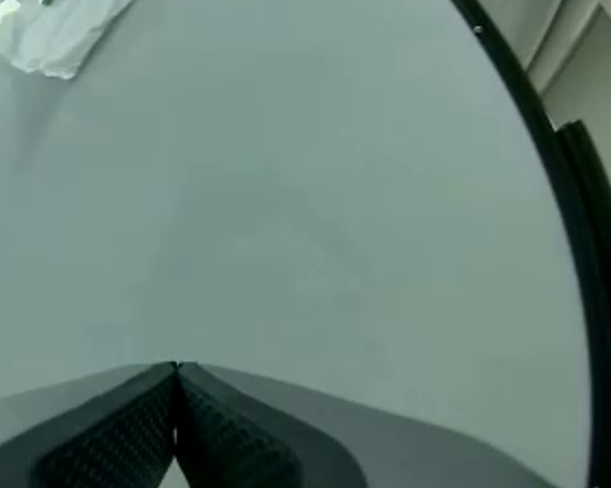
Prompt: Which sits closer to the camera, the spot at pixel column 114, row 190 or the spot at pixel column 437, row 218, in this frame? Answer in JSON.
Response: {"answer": "spot at pixel column 437, row 218"}

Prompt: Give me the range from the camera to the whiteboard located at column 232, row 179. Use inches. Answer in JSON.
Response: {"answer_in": 8.6}

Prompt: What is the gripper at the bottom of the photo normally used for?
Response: It is normally used for grasping and holding objects.

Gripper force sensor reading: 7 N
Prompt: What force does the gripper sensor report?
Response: The gripper force sensor reports 7 N.

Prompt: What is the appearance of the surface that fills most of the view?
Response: It is a smooth, plain, pale surface with a dark edge on the right.

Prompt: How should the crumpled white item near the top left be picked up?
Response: Pinch a raised fold gently.

